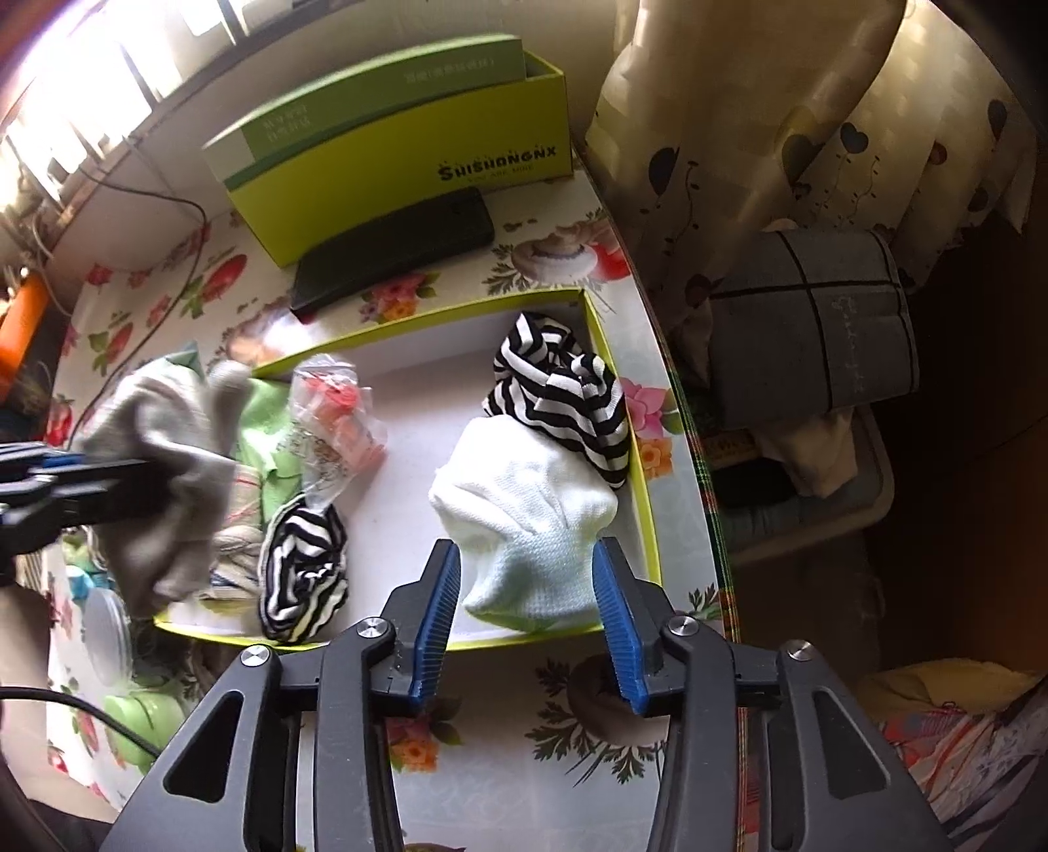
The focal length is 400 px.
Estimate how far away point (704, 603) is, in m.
0.154
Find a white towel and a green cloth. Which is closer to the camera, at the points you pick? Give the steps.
White towel: pixel (522, 504), depth ≈ 13.6 cm
Green cloth: pixel (263, 451), depth ≈ 19.0 cm
Comparison: 13.6 < 19.0
Closer to the camera: white towel
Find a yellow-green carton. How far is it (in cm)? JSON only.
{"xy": [492, 137], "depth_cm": 23.8}
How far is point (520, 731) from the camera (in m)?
0.149
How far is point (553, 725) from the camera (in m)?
0.148
